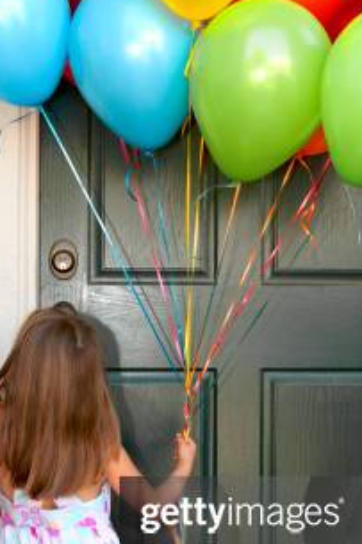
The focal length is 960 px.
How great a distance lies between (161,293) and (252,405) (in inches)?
14.5

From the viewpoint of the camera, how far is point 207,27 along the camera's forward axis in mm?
1878

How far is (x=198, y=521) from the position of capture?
8.03 feet

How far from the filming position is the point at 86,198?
2395mm

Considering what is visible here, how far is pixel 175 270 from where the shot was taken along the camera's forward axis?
2423 millimetres

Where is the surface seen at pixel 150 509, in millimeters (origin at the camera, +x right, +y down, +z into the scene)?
(-76, 587, 2338)

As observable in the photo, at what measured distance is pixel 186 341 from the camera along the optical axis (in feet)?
7.90

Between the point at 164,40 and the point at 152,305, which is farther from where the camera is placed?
the point at 152,305

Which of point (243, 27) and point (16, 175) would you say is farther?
point (16, 175)

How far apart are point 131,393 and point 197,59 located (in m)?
0.91

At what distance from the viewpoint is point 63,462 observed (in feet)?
6.27

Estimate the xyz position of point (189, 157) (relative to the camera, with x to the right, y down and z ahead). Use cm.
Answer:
(2, -28, 240)

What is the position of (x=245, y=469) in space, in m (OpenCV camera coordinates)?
(0.16, 0.51, 2.42)

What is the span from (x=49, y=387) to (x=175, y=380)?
22.3 inches

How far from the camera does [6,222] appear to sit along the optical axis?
228 cm

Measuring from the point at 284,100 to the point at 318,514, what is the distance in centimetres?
115

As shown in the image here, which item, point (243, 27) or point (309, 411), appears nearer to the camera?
point (243, 27)

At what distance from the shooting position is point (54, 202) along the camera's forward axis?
2.40 m

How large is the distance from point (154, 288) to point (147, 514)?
57 centimetres

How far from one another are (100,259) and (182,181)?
11.3 inches

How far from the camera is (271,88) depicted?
177cm
